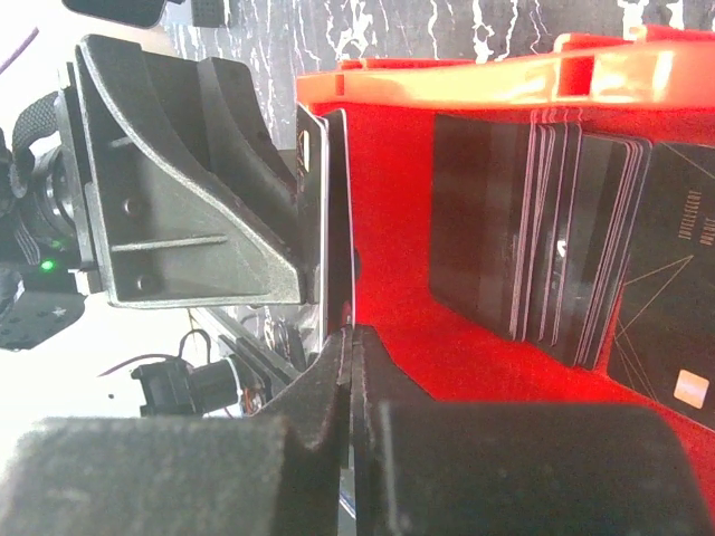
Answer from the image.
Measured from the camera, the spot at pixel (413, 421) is 3.3 cm away.
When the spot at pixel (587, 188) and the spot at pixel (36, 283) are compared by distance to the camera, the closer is the spot at pixel (587, 188).
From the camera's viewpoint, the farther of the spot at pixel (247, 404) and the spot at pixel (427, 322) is the spot at pixel (247, 404).
